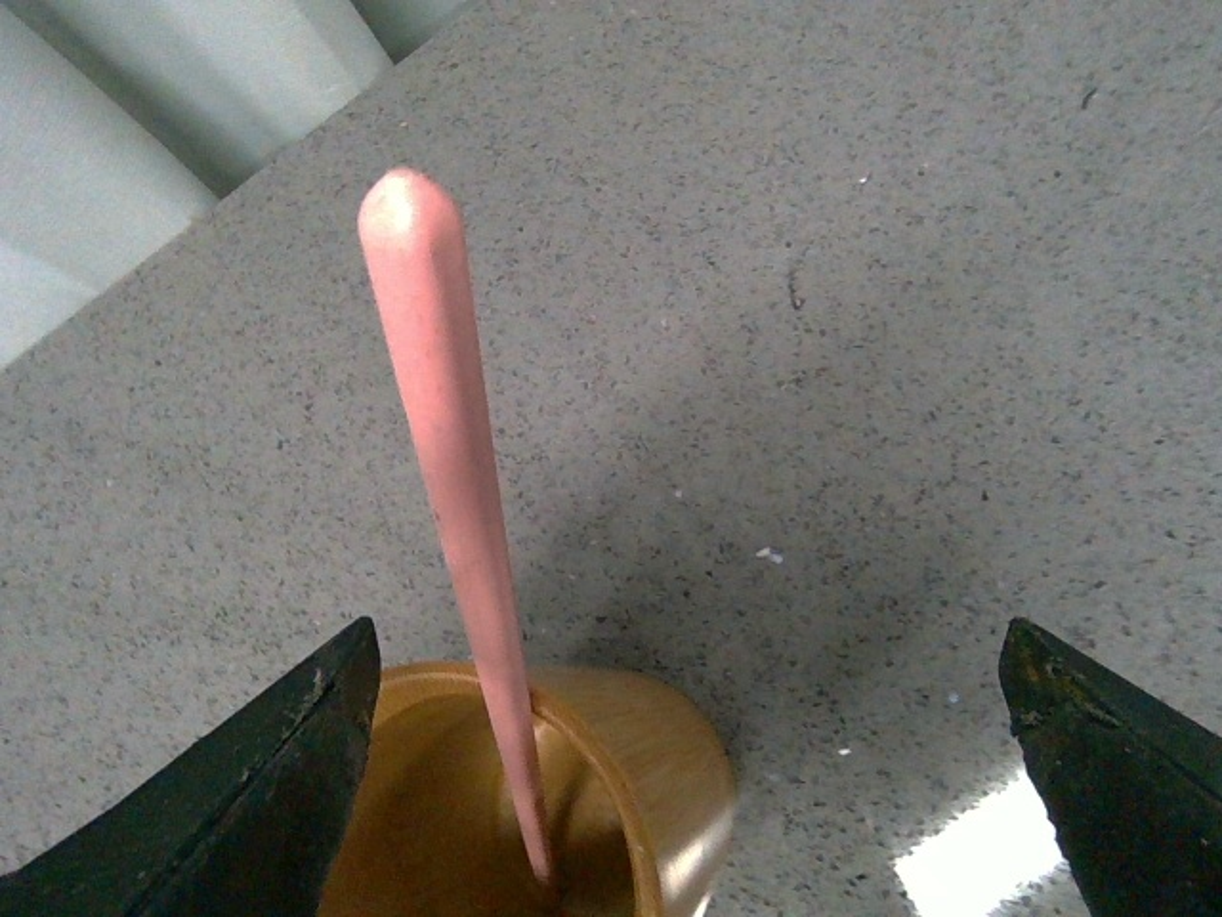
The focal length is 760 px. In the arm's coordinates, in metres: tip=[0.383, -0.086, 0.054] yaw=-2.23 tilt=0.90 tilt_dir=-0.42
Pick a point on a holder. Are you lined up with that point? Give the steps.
Holder: at (631, 784)
Going straight down, the gripper lands at: (771, 695)
Offset right in the picture: about -0.013 m
Offset up in the picture: about -0.020 m
Picture right, in the arm's axes = (cos(yaw), sin(yaw)) = (cos(-2.23), sin(-2.23)) = (-0.612, -0.790)
Picture up, in the arm's axes = (-sin(yaw), cos(yaw)) = (0.790, -0.612)
Move = offset right * picture right + offset up * picture up = -0.013 * (-0.612, -0.790) + (-0.020) * (0.790, -0.612) = (-0.008, 0.023) m
Goal = tip + move = (0.383, -0.086) + (-0.008, 0.023) = (0.375, -0.063) m
Length of the move = sqrt((-0.008)^2 + 0.023^2) = 0.024 m
Lined up (within 0.02 m)? 0.024 >= 0.02, so no
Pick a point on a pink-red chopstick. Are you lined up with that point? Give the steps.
Pink-red chopstick: at (453, 465)
Going straight down, the gripper lands at: (771, 695)
Offset right in the picture: about -0.013 m
Offset up in the picture: about 0.012 m
Picture right, in the arm's axes = (cos(yaw), sin(yaw)) = (cos(-2.23), sin(-2.23)) = (-0.612, -0.790)
Picture up, in the arm's axes = (-sin(yaw), cos(yaw)) = (0.790, -0.612)
Move = offset right * picture right + offset up * picture up = -0.013 * (-0.612, -0.790) + 0.012 * (0.790, -0.612) = (0.017, 0.003) m
Goal = tip + move = (0.383, -0.086) + (0.017, 0.003) = (0.400, -0.083) m
Length of the move = sqrt(0.017^2 + 0.003^2) = 0.017 m
Lined up (within 0.02 m)? 0.017 < 0.02, so yes
